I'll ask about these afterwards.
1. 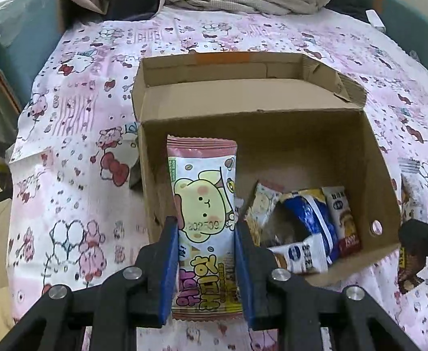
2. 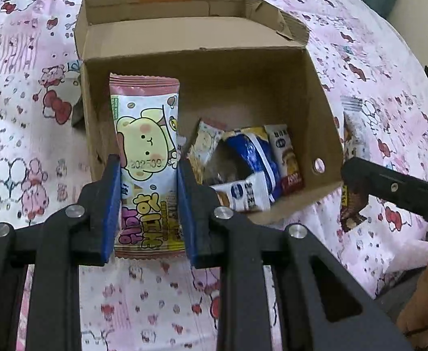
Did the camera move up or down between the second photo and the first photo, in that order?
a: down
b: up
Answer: b
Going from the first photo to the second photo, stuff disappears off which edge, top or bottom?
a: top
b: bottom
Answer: a
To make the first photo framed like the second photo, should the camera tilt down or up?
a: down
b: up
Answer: a
